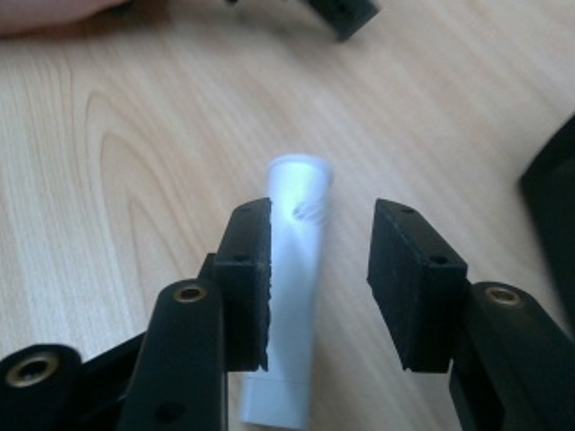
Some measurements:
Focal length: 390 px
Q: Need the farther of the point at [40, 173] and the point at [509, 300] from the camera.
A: The point at [40, 173].
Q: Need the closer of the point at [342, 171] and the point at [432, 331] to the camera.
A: The point at [432, 331].
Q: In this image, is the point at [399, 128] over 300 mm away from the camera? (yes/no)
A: No.
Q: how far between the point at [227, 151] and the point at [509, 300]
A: 133 mm.
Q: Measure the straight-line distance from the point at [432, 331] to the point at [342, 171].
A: 106 mm.
